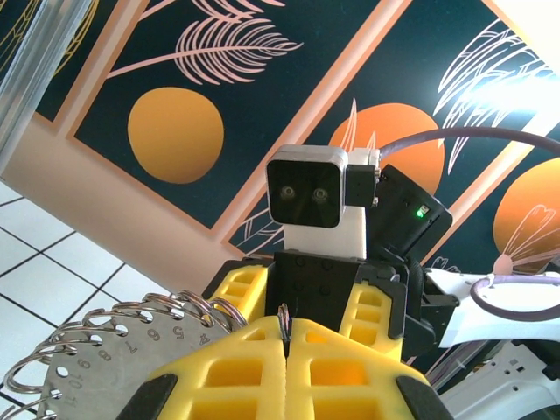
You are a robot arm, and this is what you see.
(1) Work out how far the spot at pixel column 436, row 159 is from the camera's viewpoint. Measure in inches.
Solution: about 25.5 inches
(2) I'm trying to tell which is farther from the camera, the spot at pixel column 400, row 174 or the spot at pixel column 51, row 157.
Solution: the spot at pixel column 51, row 157
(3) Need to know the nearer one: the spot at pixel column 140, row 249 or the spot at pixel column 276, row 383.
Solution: the spot at pixel column 276, row 383
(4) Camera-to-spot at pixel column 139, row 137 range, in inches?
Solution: about 25.3 inches
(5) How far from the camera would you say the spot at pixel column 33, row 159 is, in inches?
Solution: about 25.6 inches
